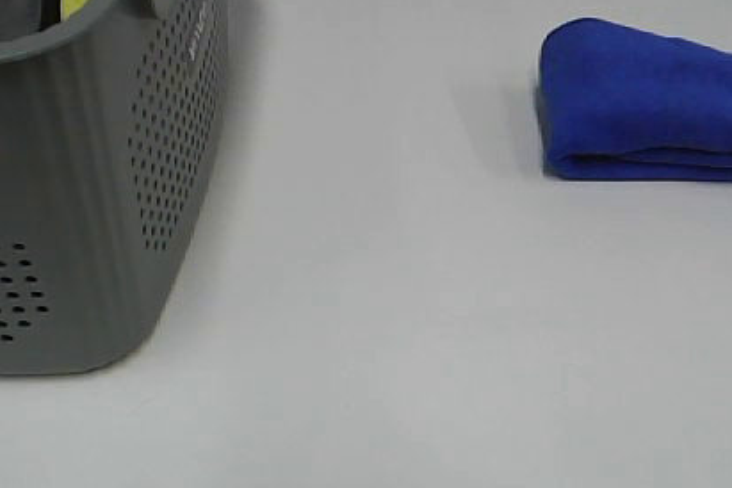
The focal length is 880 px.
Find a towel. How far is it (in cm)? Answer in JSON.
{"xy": [643, 105], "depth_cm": 52.6}
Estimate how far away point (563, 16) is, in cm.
68.5
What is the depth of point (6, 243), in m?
0.376
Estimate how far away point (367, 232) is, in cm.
52.8
